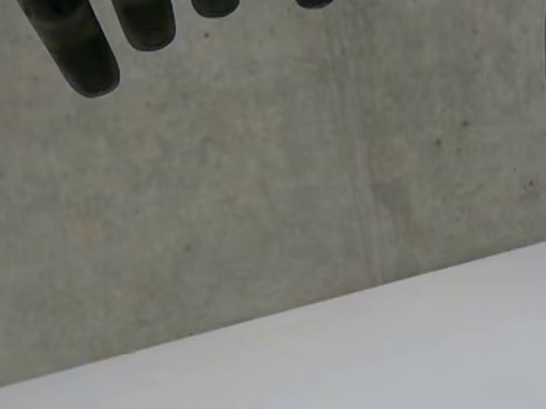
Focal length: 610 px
In this image, is the spot at [462, 80] over 40 cm away from the camera?
A) No B) Yes
=> B
If you measured straight from the spot at [64, 216] to the spot at [308, 215] with a ruler, what would you get?
A) 12.0 cm B) 26.0 cm
=> B
Tell me how far into the scene the spot at [64, 216] sits, measured from the camera.
A) 136.4 cm B) 66.2 cm C) 32.1 cm
=> B
In this picture, how far from the camera is the spot at [308, 215]?
A) 263.8 cm B) 135.7 cm C) 512.9 cm D) 69.8 cm
=> D
If I'm looking through this camera, how far away is the spot at [469, 224]?
A) 72.9 cm B) 36.3 cm C) 18.0 cm
=> A
i need the depth for the spot at [509, 229]
A) 35.0 cm B) 73.8 cm C) 16.6 cm
=> B
Depth reading at the spot at [408, 187]?
A) 151.9 cm B) 325.1 cm C) 71.0 cm
=> C
